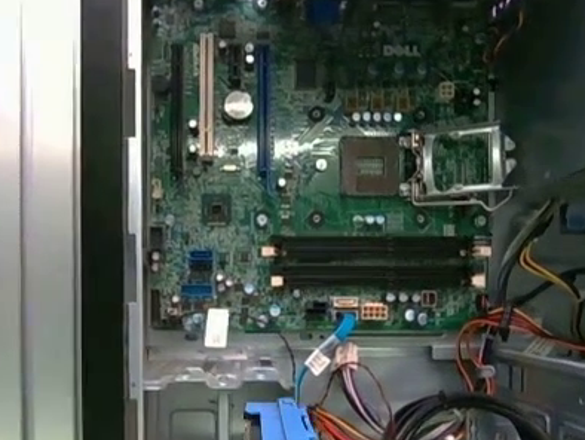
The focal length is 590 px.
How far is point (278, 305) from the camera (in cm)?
41.9
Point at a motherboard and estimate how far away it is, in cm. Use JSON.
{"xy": [288, 223], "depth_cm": 42.1}
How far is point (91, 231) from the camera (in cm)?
26.4
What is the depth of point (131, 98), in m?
0.269
